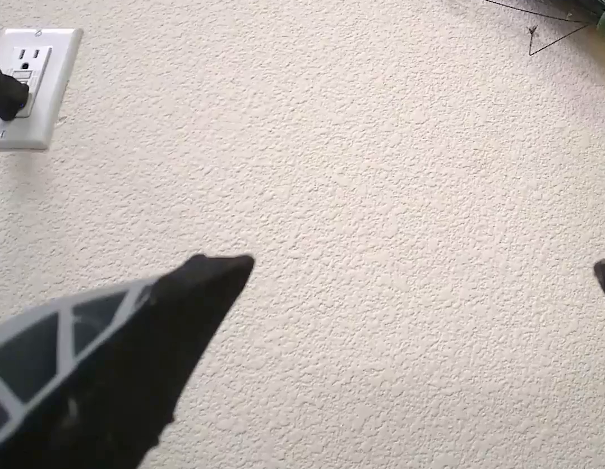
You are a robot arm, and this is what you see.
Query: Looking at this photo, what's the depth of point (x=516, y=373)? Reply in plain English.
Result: The z-distance from the camera to point (x=516, y=373) is 36.2 centimeters.
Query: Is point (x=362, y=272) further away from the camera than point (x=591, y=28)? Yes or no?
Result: no
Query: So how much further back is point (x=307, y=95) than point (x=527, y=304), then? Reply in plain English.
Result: Depth-wise, point (x=307, y=95) exceeds point (x=527, y=304) by 6.5 centimeters.
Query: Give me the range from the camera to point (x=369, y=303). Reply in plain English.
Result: Relative to the camera, point (x=369, y=303) sits at a depth of 38.2 centimeters.
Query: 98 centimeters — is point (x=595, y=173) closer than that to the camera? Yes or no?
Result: yes
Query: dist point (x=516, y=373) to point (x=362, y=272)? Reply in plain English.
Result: The direct distance between point (x=516, y=373) and point (x=362, y=272) works out to 12.5 centimeters.
